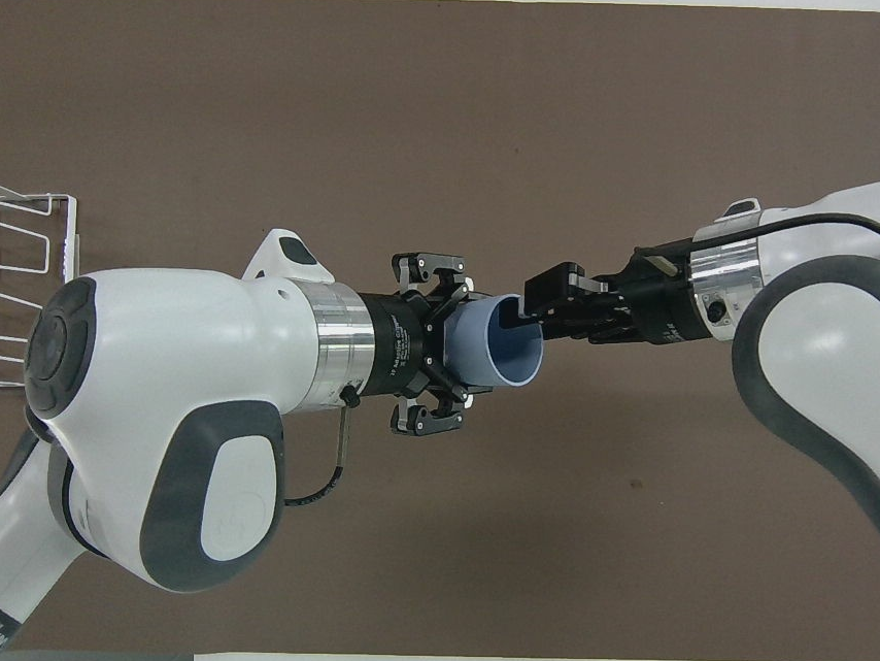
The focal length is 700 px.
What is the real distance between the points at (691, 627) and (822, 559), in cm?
17.5
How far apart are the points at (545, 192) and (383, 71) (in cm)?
25.4
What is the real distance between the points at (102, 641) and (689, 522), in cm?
69.9
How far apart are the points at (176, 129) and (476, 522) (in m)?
0.608
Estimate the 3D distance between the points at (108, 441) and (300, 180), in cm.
57.9
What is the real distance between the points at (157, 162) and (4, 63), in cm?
23.8
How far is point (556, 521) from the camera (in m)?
0.835
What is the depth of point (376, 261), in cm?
85.7
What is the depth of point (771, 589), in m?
0.824
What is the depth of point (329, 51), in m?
0.881
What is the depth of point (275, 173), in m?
0.874
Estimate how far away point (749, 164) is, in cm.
87.4
